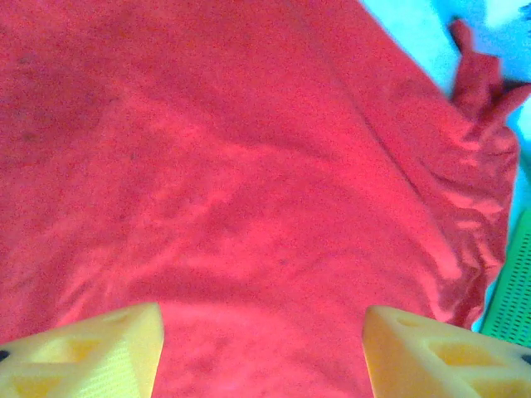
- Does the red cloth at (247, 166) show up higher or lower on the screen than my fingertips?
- Higher.
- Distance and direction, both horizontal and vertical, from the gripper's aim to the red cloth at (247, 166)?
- Left: 0.9 cm and up: 0.9 cm.
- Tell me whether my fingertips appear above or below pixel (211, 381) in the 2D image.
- Above.
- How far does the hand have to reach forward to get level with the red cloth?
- 10.4 cm.
